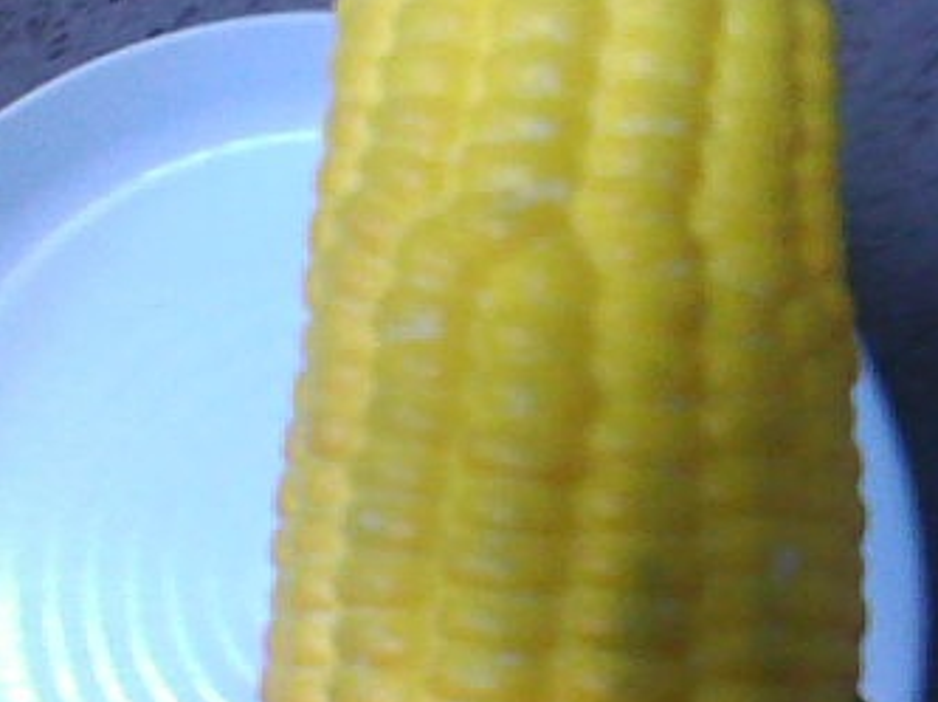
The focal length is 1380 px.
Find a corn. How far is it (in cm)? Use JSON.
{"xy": [559, 689], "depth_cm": 8.6}
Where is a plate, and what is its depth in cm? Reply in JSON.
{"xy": [9, 520], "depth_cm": 23.8}
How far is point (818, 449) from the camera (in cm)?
9.6
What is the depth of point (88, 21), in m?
0.255
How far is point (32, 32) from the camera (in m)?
0.255
